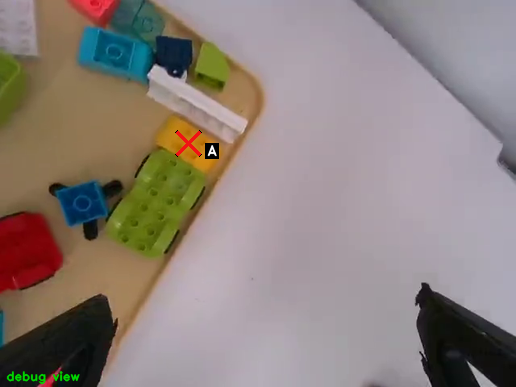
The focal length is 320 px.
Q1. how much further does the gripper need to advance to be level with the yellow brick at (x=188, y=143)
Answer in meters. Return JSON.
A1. {"value_m": 0.226}

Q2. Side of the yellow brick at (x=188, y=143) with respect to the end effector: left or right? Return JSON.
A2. {"value": "left"}

